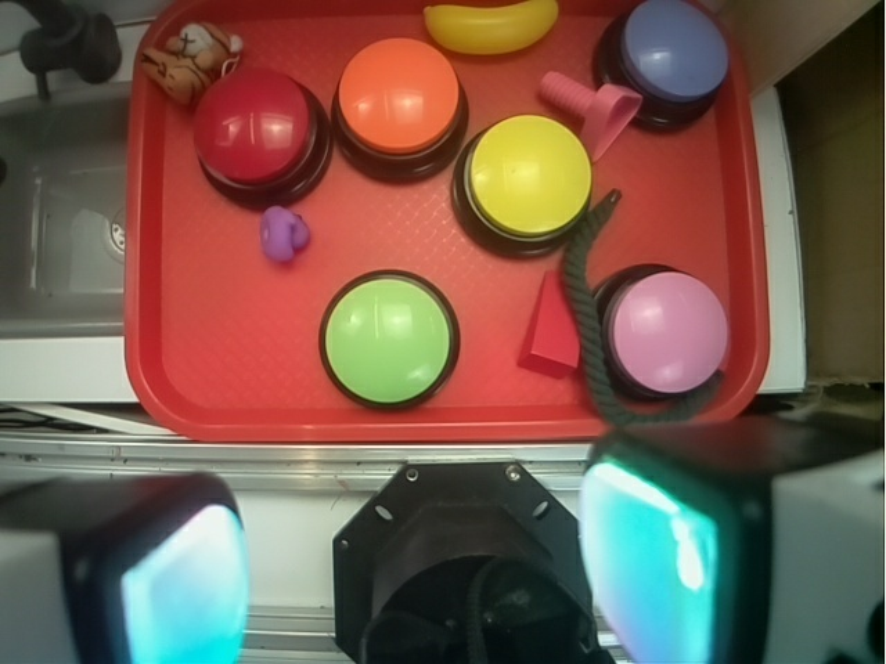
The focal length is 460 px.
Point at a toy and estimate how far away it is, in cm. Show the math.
Location: (285, 234)
Edges: (262, 216), (298, 251)
Apparent size = sqrt((298 - 262)^2 + (251 - 216)^2) = 50 px
Actual size: about 2.9 cm
Distance = focal length * actual size / apparent size = 460 * 2.9 / 50 = 26.7 cm
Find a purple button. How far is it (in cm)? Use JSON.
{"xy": [667, 54], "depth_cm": 27.3}
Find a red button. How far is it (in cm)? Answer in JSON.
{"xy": [259, 130], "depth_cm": 25.4}
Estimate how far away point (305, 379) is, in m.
0.287
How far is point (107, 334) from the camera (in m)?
0.292
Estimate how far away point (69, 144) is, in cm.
30.0
